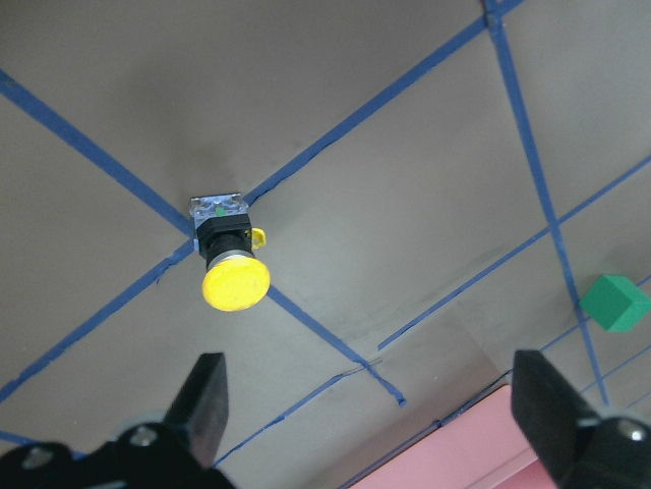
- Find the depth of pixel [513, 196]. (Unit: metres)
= 0.415
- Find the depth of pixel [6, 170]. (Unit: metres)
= 0.254
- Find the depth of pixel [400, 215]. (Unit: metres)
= 0.381
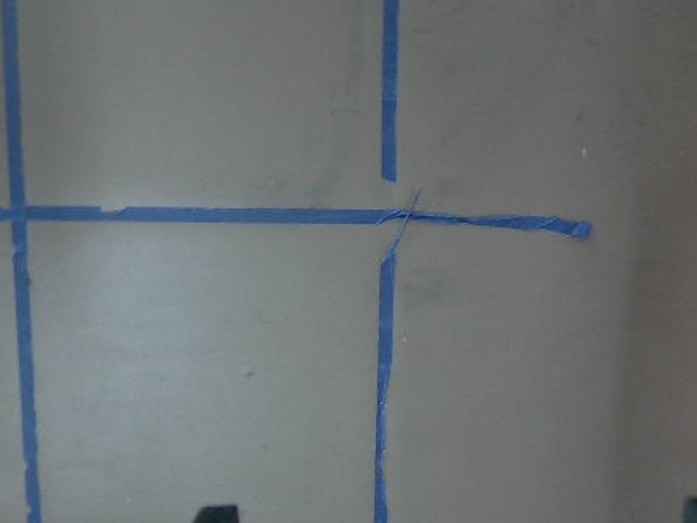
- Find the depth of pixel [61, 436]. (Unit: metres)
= 0.513
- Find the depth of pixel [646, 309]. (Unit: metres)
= 0.477
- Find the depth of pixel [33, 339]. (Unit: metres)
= 0.503
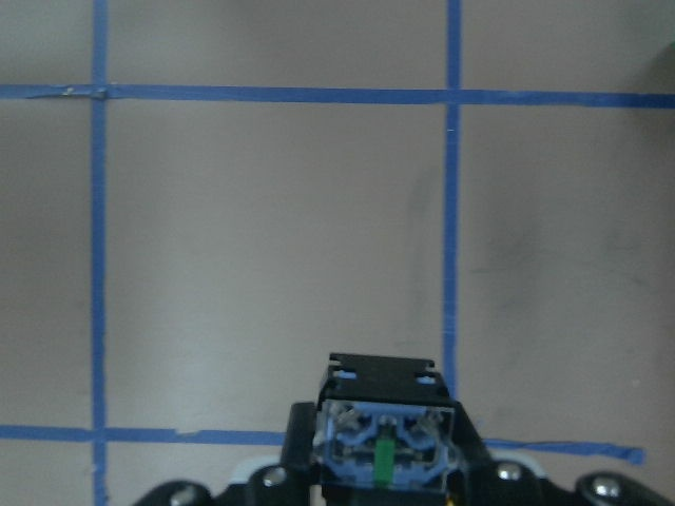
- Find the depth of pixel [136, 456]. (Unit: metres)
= 0.339
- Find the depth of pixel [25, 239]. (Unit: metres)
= 0.335
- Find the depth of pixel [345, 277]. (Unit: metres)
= 0.334
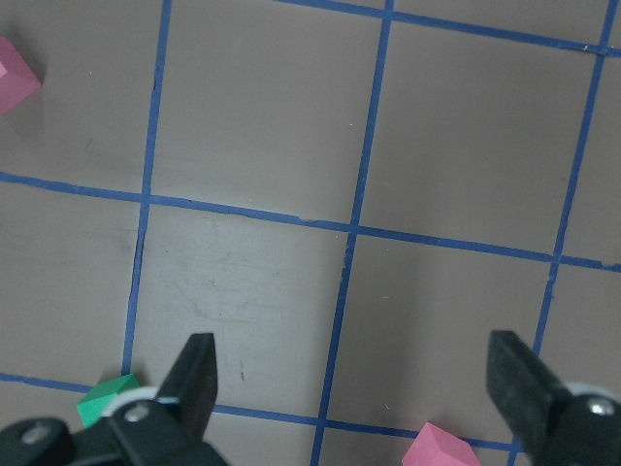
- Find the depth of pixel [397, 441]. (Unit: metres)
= 0.545
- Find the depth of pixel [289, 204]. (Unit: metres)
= 0.511
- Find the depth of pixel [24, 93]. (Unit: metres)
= 0.486
